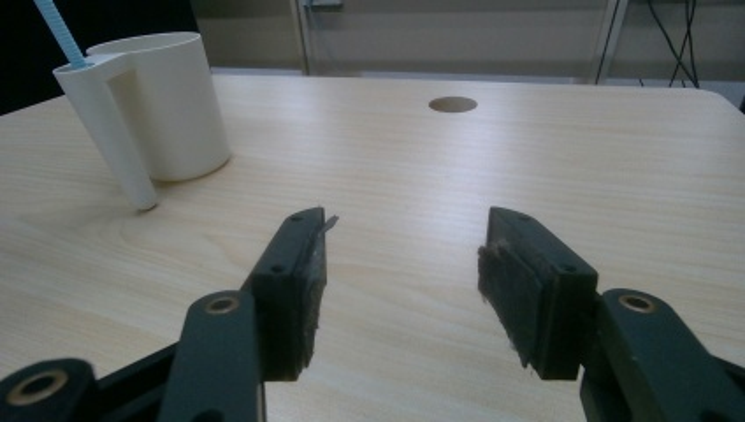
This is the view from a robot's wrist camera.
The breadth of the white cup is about 3.6 inches.
